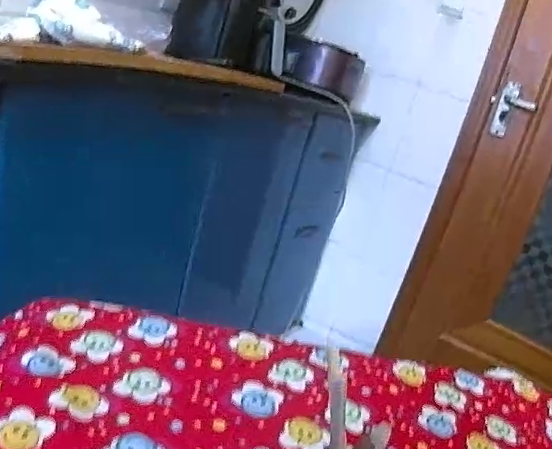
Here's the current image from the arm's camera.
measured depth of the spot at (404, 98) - 1514 millimetres
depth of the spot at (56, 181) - 622 millimetres
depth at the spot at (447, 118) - 1459 millimetres
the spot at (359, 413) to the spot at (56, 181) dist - 488 millimetres
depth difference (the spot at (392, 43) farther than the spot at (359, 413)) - 1135 millimetres
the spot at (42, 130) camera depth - 572 millimetres
